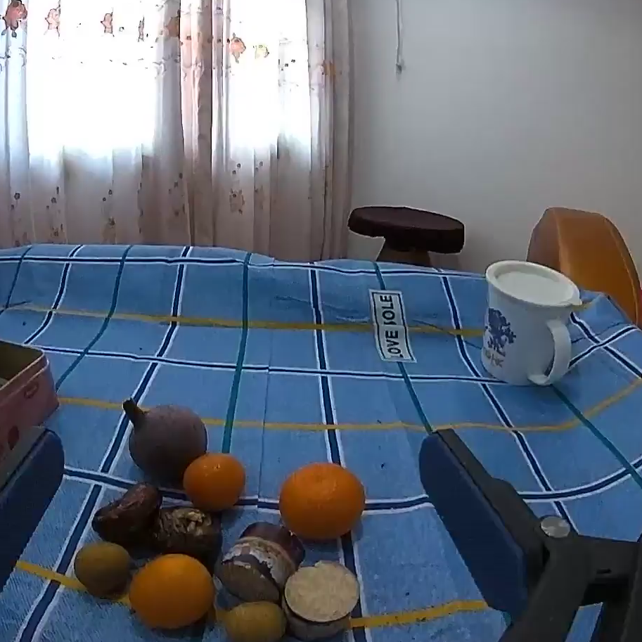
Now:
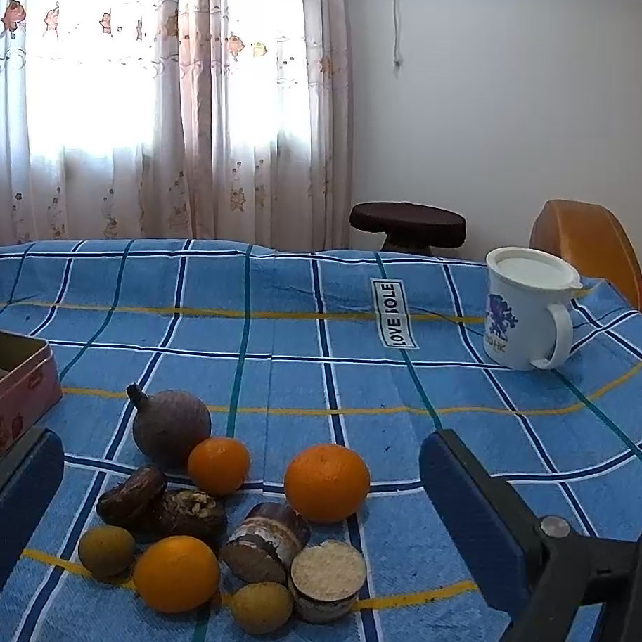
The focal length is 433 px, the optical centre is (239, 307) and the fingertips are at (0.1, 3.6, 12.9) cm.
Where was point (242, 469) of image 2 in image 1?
[238, 485]
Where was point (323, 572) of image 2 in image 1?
[316, 592]
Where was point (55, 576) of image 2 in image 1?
[51, 590]
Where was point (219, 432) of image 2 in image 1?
[215, 447]
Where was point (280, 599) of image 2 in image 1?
[273, 618]
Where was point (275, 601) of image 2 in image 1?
[269, 620]
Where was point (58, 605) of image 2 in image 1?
[55, 619]
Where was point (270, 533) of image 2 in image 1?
[264, 553]
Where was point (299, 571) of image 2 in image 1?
[292, 591]
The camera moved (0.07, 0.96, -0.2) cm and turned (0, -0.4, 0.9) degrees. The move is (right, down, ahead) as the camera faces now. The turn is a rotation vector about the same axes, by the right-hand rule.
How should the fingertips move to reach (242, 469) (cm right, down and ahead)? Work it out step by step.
Match in image 1: (238, 485)
Lens distortion: too large to triangulate
Estimated depth ≈ 23.4 cm
Right of the camera ≈ 0.2 cm
Down from the camera ≈ 9.2 cm
From the fingertips = (right, down, depth) - fingertips = (0.2, 9.2, 23.4) - (0.1, 3.6, 12.9) = (0.1, 5.6, 10.5) cm
If I closed now, would that point be between the fingertips? no
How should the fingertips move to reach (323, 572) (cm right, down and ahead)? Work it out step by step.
Match in image 1: (316, 592)
Lens distortion: too large to triangulate
Estimated depth ≈ 15.9 cm
Right of the camera ≈ 3.6 cm
Down from the camera ≈ 11.4 cm
From the fingertips = (right, down, depth) - fingertips = (3.6, 11.4, 15.9) - (0.1, 3.6, 12.9) = (3.5, 7.8, 3.0) cm
If I closed now, would that point be between the fingertips? no
